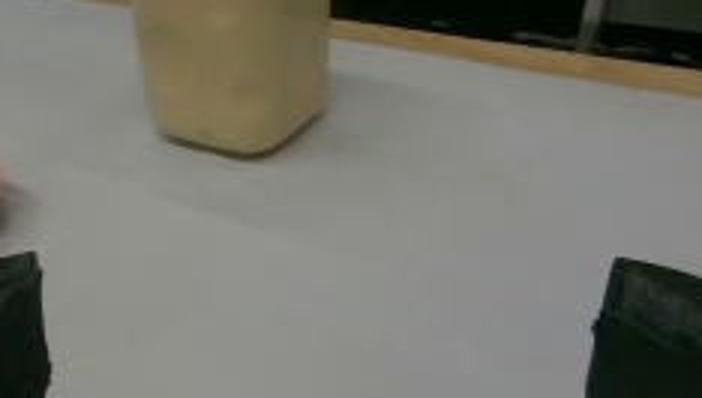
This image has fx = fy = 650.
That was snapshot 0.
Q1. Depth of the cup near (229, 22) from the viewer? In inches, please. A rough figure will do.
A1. About 12 inches.

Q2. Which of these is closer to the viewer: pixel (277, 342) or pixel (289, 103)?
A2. The closer one is pixel (277, 342).

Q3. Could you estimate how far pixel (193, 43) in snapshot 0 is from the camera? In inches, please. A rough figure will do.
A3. About 12 inches from the camera.

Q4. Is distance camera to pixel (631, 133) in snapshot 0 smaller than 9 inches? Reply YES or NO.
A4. NO

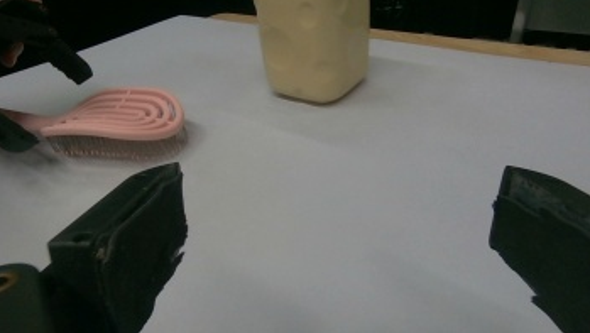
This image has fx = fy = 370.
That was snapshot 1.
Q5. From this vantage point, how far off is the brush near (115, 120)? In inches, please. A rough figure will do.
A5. It's about 11 inches away.

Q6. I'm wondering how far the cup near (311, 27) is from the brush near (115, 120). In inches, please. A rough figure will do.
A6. It's about 7 inches.

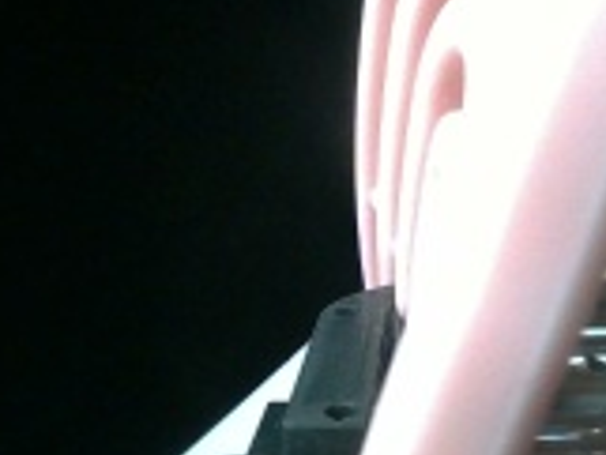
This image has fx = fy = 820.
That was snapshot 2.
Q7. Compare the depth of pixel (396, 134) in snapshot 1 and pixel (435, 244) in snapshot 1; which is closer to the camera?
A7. Pixel (435, 244) in snapshot 1 is nearer the lens.

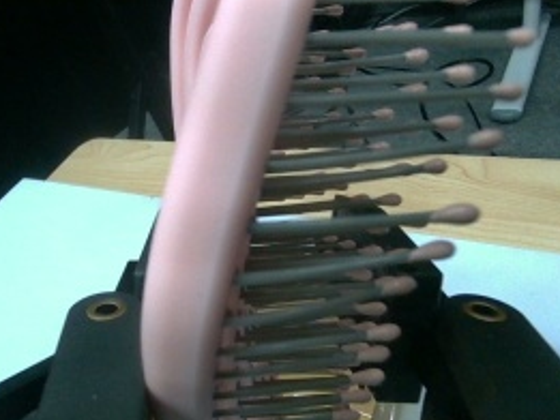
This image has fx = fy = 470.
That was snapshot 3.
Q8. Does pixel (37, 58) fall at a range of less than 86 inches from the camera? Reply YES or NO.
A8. YES

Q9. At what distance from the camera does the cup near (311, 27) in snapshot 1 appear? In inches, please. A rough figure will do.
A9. Looks like 11 inches.

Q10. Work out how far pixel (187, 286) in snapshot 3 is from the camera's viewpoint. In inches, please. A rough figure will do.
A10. 2 inches, roughly.

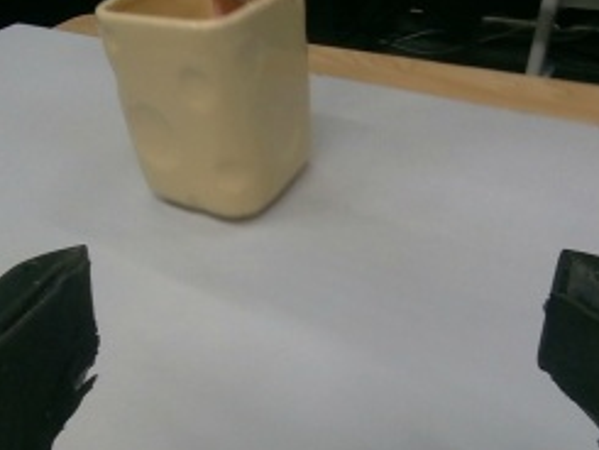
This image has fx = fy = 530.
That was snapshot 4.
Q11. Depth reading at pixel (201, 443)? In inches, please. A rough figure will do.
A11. The depth is 8 inches.

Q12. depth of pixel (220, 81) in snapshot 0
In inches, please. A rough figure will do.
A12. Close to 12 inches.

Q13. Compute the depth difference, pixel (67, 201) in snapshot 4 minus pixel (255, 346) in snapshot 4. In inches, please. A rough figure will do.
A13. I'd say 4 inches.

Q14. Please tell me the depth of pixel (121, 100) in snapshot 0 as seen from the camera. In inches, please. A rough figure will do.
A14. Its depth is about 16 inches.

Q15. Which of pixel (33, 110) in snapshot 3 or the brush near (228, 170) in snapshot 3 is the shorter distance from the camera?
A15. Looks like the brush near (228, 170) in snapshot 3.

